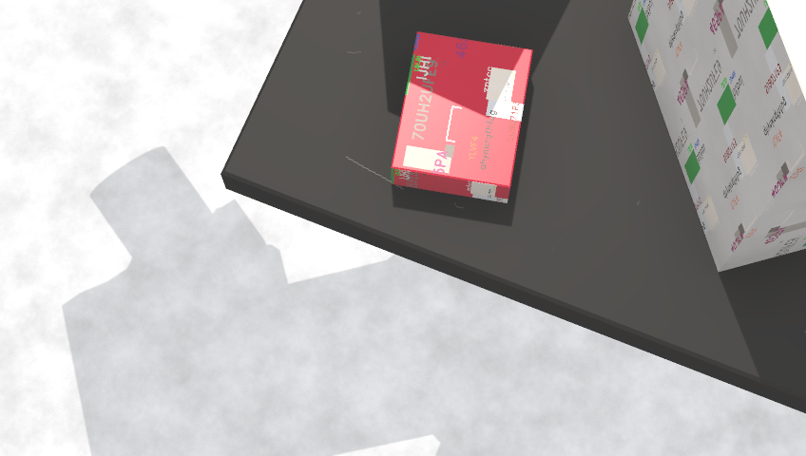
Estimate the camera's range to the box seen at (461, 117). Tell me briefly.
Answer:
Somewhere near 77.8cm.
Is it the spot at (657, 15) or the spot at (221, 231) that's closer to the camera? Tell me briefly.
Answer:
Looks like the spot at (657, 15).
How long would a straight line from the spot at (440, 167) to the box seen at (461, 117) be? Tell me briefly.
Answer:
roughly 3.1cm
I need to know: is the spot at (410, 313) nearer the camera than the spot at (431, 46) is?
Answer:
no
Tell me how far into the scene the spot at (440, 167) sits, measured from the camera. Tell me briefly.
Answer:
76.9cm.
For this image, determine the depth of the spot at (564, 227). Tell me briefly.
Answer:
It's 78.7cm away.
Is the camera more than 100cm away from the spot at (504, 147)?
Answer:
no
